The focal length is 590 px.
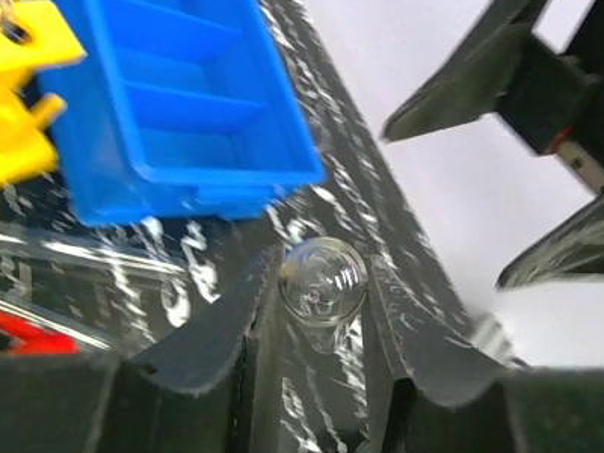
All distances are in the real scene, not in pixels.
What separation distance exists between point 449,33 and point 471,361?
31.20 inches

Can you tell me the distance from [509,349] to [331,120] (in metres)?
0.418

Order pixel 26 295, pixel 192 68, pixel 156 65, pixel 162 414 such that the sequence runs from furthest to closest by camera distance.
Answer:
pixel 192 68
pixel 156 65
pixel 26 295
pixel 162 414

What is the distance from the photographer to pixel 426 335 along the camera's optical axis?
0.299 feet

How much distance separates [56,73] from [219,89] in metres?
0.184

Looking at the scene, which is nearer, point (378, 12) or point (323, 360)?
point (323, 360)

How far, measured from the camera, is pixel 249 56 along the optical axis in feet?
1.834

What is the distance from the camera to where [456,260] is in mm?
854

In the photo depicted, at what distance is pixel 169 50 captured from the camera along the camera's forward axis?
550 millimetres

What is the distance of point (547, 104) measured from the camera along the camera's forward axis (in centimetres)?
28.0

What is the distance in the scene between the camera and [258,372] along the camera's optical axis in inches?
3.06

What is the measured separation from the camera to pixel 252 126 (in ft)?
1.844

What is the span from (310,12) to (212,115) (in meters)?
0.402

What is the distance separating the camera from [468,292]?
0.865 metres

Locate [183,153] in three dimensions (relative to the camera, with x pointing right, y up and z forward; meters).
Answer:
(-0.104, 0.065, 0.523)

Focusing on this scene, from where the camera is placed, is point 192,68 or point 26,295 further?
point 192,68

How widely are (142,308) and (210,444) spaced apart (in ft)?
1.310

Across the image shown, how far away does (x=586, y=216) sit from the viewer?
8.70 inches

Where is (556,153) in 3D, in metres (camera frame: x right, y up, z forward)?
(0.129, 0.037, 0.290)

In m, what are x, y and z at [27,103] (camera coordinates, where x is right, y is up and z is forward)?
(-0.200, 0.090, 0.435)

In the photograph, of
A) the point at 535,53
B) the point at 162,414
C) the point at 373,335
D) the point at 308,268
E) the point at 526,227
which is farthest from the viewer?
the point at 526,227

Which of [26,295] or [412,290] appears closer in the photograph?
[26,295]

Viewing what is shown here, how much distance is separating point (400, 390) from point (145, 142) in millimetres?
459
